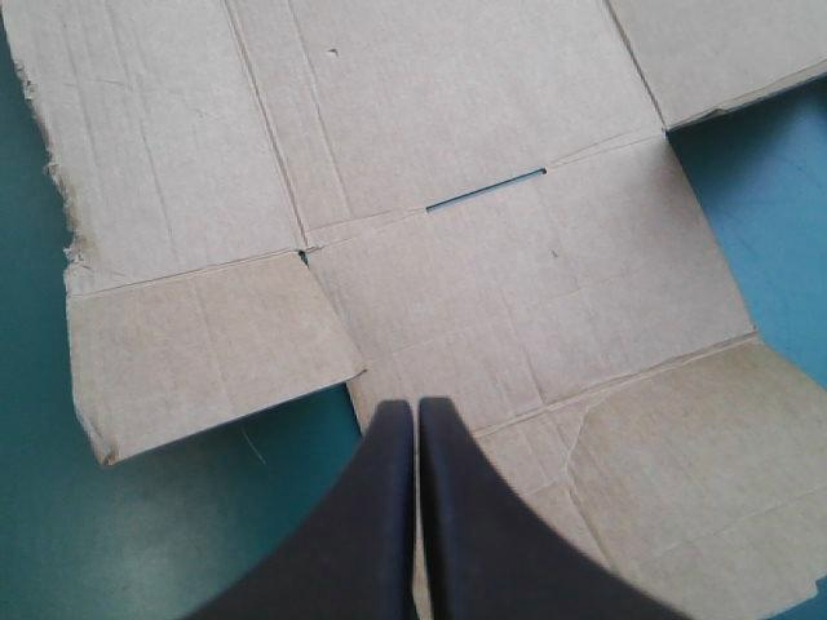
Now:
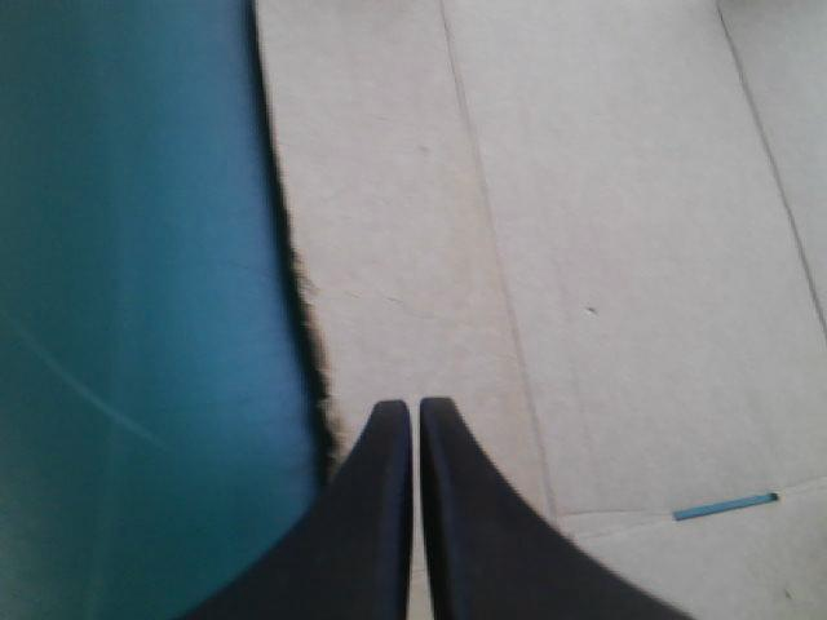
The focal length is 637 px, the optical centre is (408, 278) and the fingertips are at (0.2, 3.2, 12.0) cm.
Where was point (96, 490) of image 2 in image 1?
out of view
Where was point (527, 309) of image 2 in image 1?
[266, 66]
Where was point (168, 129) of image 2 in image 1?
out of view
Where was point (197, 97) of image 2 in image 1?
out of view
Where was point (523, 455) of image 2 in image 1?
[269, 189]
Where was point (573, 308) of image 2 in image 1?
[313, 53]
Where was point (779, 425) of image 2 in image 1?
[547, 105]
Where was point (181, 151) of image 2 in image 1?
out of view
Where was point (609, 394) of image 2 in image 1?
[353, 119]
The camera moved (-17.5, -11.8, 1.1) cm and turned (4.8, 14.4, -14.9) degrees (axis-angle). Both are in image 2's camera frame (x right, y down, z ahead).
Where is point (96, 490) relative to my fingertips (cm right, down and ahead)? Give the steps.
In image 1: out of view, so can't triangulate
Estimated depth: about 22.0 cm
Right of the camera: about -10.6 cm
Down from the camera: about 7.2 cm
Offset = (right, down, depth) - fingertips = (-10.6, 7.2, 22.0) - (0.2, 3.2, 12.0) = (-10.8, 4.0, 10.0) cm
Between the fingers? no
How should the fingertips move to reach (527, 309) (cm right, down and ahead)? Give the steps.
In image 1: (266, 66)
Lens distortion: small
Without the rotation = (266, 66) rotated by (-4.8, -14.4, 14.9) degrees = (151, 57)
Shift in x = 151 - 527 = -376 px
Pixels from centre = 151 - 408 = -257 px
Depth = (focal length * move right - pixels from centre * move ahead) / shift = (637 * (-17.5) - (-257) * 1.1) / (-376) = (-11147.5 - (-282.7)) / (-376) = -10864.8 / (-376) = 28.9 cm
Right of the camera = (x - centre x) * depth / focal length = (527 - 408) * 28.9 / 637 = 5.4 cm
Down from the camera = (y - centre y) * depth / focal length = (309 - 278) * 28.9 / 637 = 1.4 cm
Offset = (right, down, depth) - fingertips = (5.4, 1.4, 28.9) - (0.2, 3.2, 12.0) = (5.2, -1.8, 16.9) cm
Between the fingers? no
